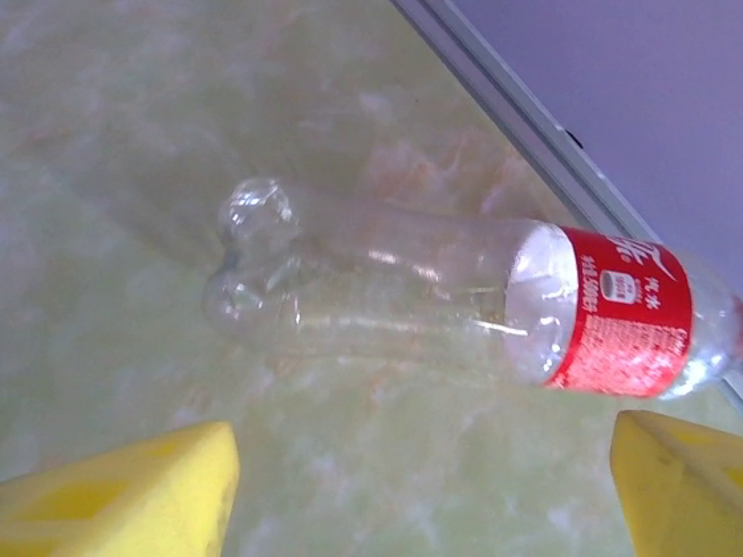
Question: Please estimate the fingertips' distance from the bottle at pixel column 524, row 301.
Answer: 9.2 cm

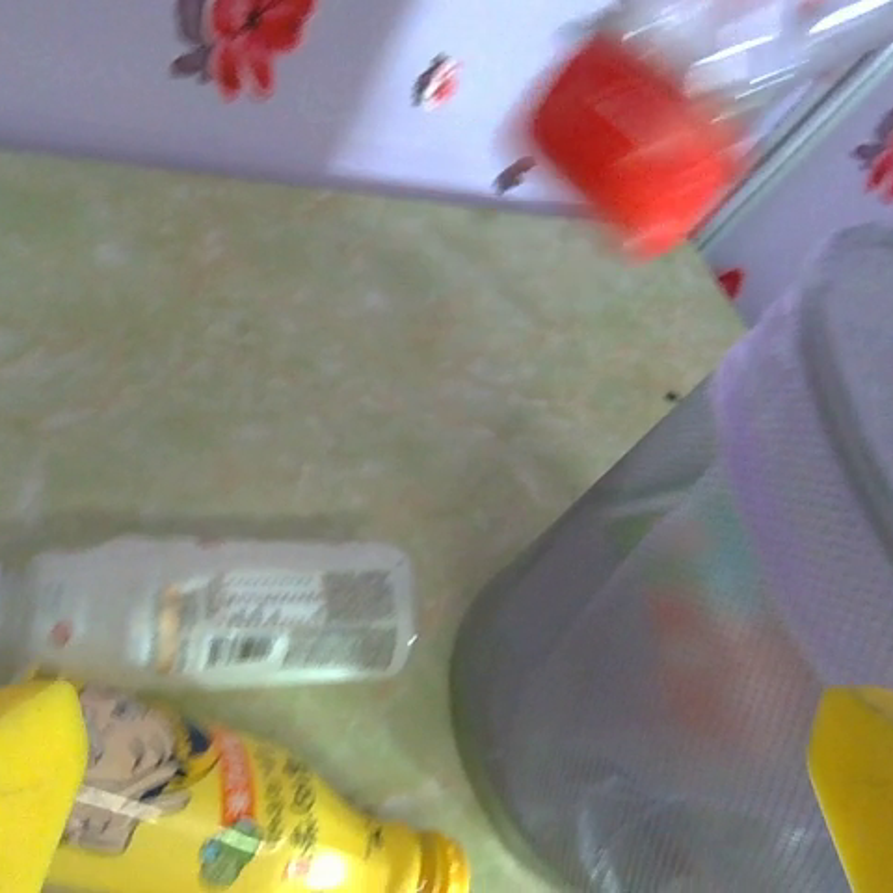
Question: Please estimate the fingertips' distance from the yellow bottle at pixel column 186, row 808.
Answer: 21.3 cm

